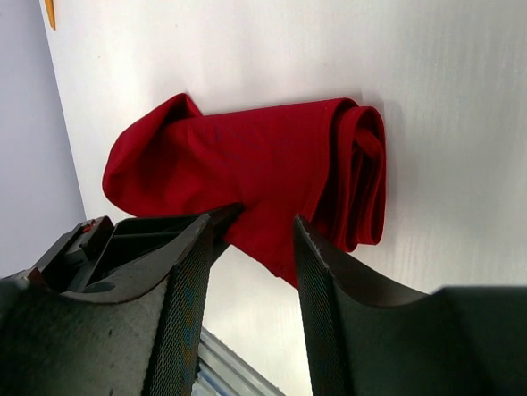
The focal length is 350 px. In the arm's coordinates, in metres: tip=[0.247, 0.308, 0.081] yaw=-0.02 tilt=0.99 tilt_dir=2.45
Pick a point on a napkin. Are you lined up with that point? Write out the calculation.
Napkin: pixel (264, 172)
Where the gripper would land if it went straight down: (318, 199)
Offset right in the picture ≈ -0.046 m
Offset up in the picture ≈ 0.002 m
Picture right, in the arm's axes = (cos(yaw), sin(yaw)) = (cos(-0.02), sin(-0.02)) = (1.000, -0.020)
Picture up, in the arm's axes = (-sin(yaw), cos(yaw)) = (0.020, 1.000)
Move = offset right * picture right + offset up * picture up = -0.046 * (1.000, -0.020) + 0.002 * (0.020, 1.000) = (-0.046, 0.003) m
Target = tip + move = (0.247, 0.308) + (-0.046, 0.003) = (0.201, 0.311) m
Distance to move = sqrt((-0.046)^2 + 0.003^2) = 0.046 m
Lined up (within 0.02 m)? 0.046 >= 0.02, so no
